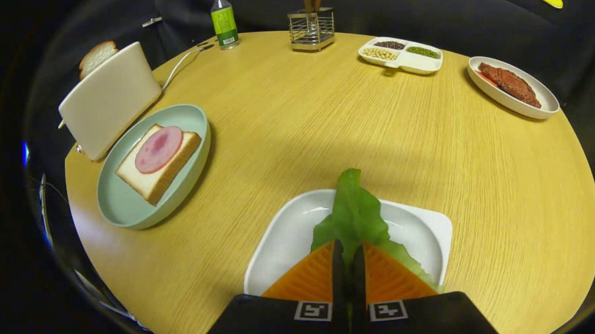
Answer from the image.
Quick check: how far is the white tray located at [291, 227] from the surface at [292, 202] in cm? Answer in a sentence.
Answer:
Going straight from the white tray located at [291, 227] to the surface at [292, 202] covers 2.6 cm.
Let me know whether the surface at [185, 43] is farther from the camera than 40 cm.
Answer:
yep
Estimate the distance between the camera and the white tray located at [291, 227]. Give it in cm. Answer in a sentence.
Answer:
In this image, the depth of the white tray located at [291, 227] is roughly 19.0 cm.
